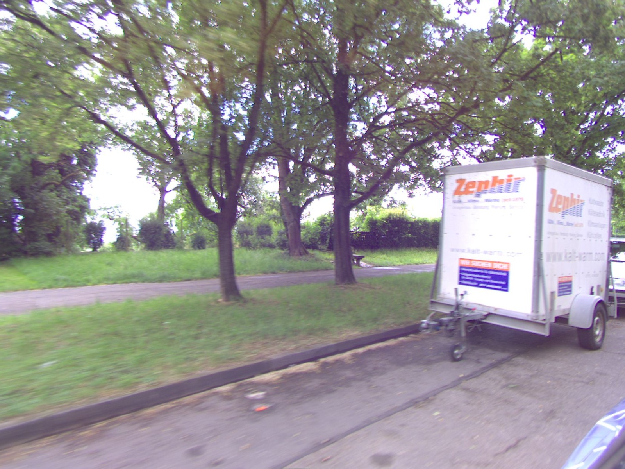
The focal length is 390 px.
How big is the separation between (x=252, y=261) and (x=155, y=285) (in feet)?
19.6

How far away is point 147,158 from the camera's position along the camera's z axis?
723cm

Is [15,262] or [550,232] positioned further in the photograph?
[15,262]

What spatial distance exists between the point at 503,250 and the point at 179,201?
20.8m

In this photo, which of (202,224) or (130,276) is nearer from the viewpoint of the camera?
(130,276)

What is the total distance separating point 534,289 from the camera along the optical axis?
481cm

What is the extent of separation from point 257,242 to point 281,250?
213cm

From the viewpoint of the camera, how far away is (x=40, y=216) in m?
16.2

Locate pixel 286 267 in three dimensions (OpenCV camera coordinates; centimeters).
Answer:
(-103, 125, 1514)

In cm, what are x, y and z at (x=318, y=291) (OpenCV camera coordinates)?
(11, 113, 804)

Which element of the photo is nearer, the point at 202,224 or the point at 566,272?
the point at 566,272

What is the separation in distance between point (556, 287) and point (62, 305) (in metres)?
8.08

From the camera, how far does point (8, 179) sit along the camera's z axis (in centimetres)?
1555

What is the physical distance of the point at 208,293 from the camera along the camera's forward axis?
26.8 ft

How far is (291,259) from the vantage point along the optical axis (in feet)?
55.1

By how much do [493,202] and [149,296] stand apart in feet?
22.9

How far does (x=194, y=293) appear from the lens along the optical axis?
8293 millimetres

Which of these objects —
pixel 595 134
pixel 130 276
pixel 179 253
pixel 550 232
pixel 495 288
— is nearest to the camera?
pixel 550 232

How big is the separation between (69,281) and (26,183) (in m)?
8.24

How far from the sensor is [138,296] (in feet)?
27.2

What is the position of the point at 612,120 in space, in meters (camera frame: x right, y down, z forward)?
(9.70, -3.55, 12.88)

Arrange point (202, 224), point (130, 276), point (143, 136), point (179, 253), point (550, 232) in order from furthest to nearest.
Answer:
point (202, 224)
point (179, 253)
point (130, 276)
point (143, 136)
point (550, 232)

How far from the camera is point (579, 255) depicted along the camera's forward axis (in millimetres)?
5480
